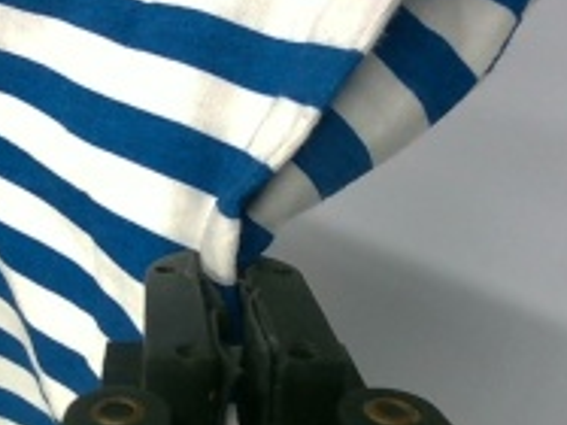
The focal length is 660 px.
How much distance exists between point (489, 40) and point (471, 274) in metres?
0.17

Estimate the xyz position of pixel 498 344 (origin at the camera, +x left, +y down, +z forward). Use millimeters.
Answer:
(-75, 47, 247)

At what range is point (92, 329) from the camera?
0.406ft

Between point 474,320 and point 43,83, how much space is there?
0.18 m

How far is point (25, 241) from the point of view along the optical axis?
0.431 feet

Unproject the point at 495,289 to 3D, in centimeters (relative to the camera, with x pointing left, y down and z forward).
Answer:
(-7.4, 2.8, 25.1)

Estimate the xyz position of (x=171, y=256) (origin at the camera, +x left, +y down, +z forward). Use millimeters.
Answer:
(18, 7, 102)

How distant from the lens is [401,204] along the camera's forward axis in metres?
0.28

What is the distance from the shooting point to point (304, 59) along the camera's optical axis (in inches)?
3.63

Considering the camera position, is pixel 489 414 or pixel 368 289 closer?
pixel 489 414

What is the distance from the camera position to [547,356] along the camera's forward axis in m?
0.24

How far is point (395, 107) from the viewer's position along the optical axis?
0.337 ft

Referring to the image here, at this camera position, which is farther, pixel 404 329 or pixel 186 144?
pixel 404 329

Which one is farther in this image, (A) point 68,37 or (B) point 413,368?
(B) point 413,368

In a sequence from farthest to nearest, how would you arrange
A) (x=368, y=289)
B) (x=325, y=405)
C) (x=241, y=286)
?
(x=368, y=289), (x=241, y=286), (x=325, y=405)

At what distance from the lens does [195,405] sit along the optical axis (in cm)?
7.4

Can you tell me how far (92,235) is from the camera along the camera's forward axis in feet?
0.38

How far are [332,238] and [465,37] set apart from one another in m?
0.19

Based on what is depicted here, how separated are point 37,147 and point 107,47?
0.03m

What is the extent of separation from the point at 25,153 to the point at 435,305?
17.8 cm

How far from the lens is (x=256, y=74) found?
9.6 centimetres

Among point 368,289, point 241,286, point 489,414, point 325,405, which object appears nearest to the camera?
point 325,405

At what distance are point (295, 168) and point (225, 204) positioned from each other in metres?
0.01
